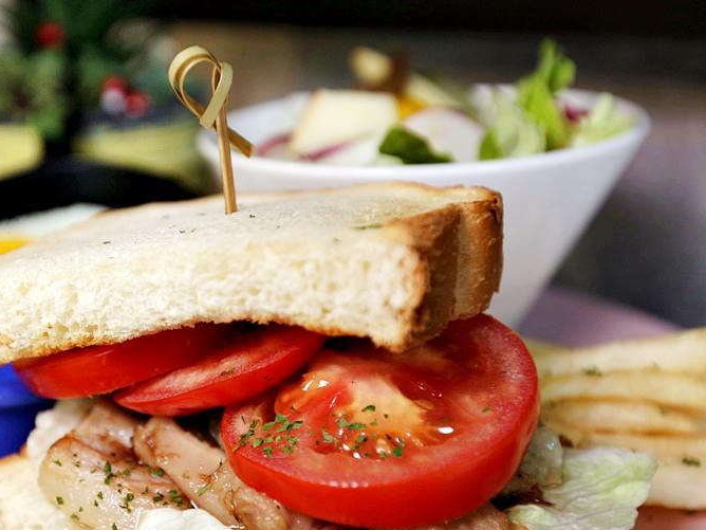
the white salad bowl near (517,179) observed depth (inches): 13.6
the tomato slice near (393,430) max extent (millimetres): 60
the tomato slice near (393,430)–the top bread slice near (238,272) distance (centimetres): 4.3
